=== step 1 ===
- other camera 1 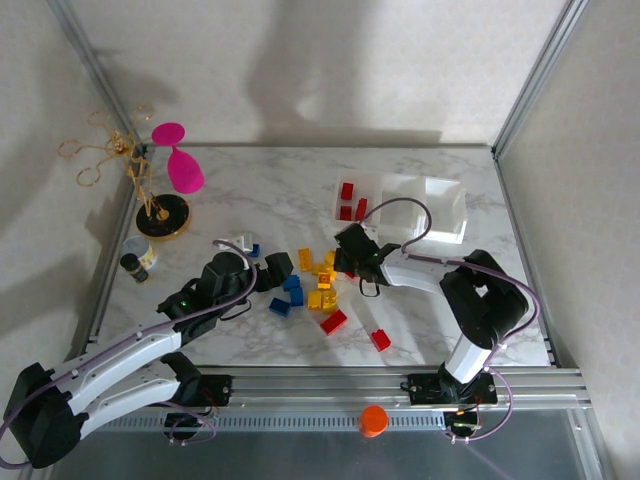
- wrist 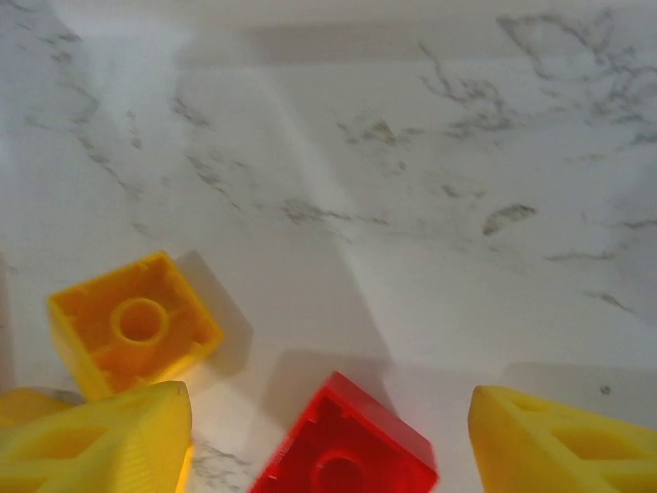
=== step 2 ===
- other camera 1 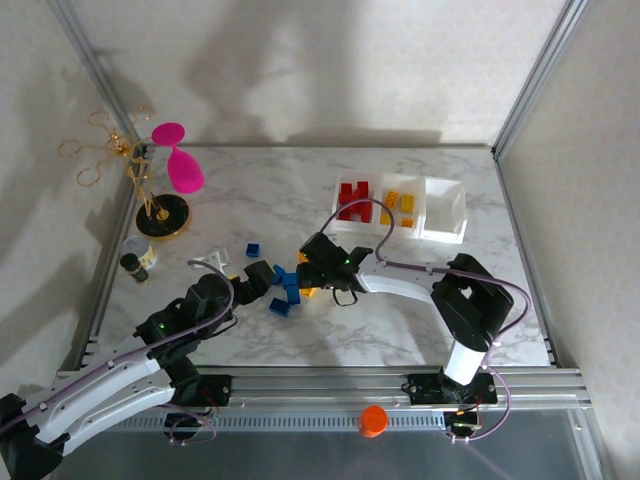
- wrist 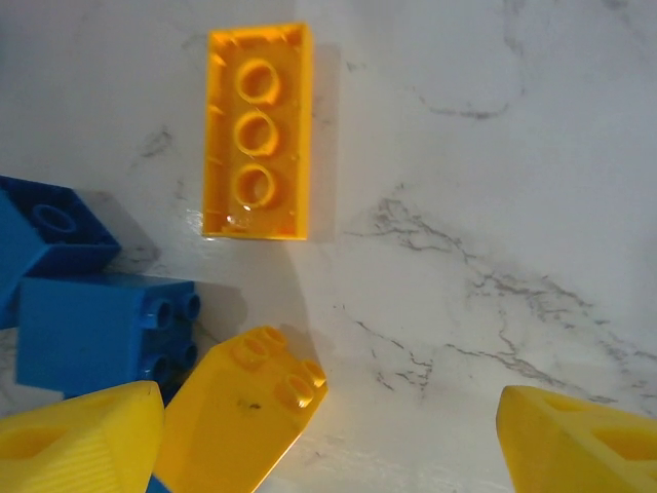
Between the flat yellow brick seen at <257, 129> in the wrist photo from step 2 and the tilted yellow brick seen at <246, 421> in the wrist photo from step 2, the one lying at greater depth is the flat yellow brick.
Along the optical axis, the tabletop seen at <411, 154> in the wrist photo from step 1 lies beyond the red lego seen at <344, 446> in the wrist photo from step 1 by 25 millimetres.
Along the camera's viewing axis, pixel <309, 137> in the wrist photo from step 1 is 121 millimetres out.
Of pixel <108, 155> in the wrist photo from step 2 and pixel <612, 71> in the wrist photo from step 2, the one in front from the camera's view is pixel <612, 71> in the wrist photo from step 2.
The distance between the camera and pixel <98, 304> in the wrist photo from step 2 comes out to 111 millimetres.
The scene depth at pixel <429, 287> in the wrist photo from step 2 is 123 millimetres.
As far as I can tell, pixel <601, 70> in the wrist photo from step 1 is 109 millimetres from the camera.
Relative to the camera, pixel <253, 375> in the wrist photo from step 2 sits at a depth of 105 millimetres.
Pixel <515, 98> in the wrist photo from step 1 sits 112 millimetres from the camera.
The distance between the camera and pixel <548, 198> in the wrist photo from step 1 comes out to 109 millimetres.
